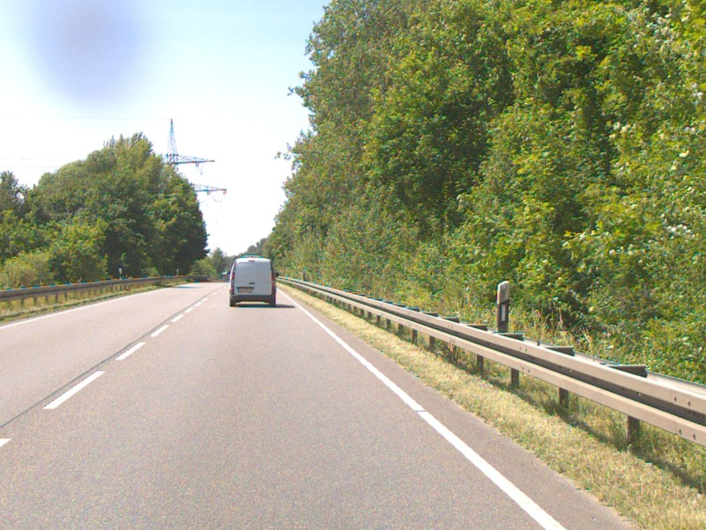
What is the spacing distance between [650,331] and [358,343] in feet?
24.2

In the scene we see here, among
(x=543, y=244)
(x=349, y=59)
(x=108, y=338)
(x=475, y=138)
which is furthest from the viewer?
(x=349, y=59)

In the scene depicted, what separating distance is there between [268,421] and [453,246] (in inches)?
825

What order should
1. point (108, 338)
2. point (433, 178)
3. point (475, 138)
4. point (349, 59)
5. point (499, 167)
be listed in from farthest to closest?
1. point (349, 59)
2. point (475, 138)
3. point (433, 178)
4. point (499, 167)
5. point (108, 338)

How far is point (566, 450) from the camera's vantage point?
8.87 metres

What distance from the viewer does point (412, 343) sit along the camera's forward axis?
1954cm

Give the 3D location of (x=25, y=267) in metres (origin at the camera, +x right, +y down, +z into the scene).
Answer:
(-15.60, 0.09, 50.94)

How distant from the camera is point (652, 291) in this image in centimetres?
1647

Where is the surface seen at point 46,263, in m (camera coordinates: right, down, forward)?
(-14.65, -0.06, 51.24)

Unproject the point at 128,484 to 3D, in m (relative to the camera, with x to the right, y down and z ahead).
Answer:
(-1.56, 1.45, 7.48)

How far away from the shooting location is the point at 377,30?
56224 millimetres

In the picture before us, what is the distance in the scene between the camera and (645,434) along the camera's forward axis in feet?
29.3

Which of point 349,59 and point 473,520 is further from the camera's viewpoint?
point 349,59

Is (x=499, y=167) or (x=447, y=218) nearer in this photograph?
(x=499, y=167)

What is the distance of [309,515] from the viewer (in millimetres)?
6802

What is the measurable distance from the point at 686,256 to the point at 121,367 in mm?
8581

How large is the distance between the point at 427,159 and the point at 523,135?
38.2ft

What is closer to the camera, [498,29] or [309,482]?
[309,482]

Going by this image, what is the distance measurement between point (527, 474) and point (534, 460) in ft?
1.70

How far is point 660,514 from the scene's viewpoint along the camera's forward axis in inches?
261

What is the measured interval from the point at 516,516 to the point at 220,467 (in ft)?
8.42

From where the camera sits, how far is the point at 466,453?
901cm

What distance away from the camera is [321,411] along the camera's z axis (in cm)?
1131
